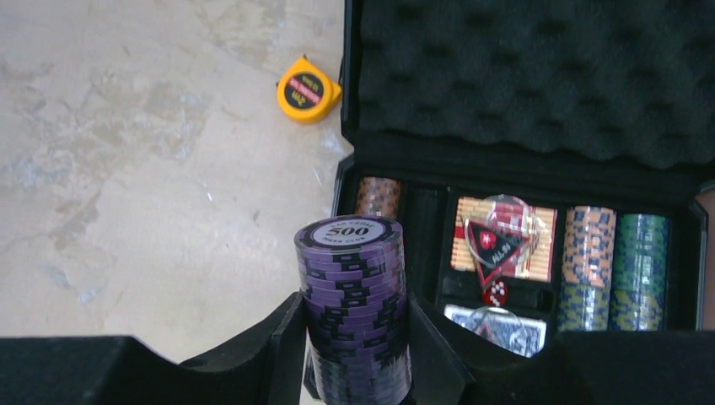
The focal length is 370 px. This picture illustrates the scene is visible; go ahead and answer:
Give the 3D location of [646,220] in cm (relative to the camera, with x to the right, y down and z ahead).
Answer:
(24.6, 1.2, 31.5)

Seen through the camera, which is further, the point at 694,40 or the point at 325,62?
the point at 325,62

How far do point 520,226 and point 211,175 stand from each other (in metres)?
0.311

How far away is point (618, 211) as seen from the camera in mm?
325

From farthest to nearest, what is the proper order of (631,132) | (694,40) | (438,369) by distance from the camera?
(631,132) > (694,40) > (438,369)

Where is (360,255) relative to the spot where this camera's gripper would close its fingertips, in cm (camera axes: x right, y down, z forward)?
(0.1, -2.1, -3.0)

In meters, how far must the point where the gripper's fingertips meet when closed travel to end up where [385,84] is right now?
0.204

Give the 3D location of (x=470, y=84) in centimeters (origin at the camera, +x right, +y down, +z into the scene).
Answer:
(8.5, -9.7, 28.9)

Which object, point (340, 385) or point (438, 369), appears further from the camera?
point (340, 385)

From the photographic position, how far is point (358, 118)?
319 mm

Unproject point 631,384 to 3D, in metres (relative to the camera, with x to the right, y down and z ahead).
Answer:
(0.023, 0.015, 0.031)

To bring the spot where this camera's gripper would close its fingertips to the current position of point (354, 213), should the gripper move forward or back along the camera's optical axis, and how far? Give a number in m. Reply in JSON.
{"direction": "forward", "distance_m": 0.191}

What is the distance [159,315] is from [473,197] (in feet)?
1.094

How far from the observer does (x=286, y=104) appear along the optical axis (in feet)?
1.207

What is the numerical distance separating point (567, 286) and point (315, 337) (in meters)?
0.277

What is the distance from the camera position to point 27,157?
39.4 centimetres

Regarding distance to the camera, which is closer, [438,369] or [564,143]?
[438,369]

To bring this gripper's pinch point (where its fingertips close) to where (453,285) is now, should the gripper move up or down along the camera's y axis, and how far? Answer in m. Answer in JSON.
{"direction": "down", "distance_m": 0.038}

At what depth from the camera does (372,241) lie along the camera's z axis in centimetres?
12.0

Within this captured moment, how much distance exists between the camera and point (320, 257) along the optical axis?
11.7 centimetres

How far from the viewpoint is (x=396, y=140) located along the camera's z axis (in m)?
0.316

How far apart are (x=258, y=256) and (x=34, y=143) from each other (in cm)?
28.1

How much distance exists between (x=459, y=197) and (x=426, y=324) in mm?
254

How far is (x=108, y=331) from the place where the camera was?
1.213 ft

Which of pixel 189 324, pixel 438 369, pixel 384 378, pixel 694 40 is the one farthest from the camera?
pixel 189 324

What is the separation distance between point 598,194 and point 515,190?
70mm

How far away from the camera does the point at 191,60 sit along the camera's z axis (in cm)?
39.9
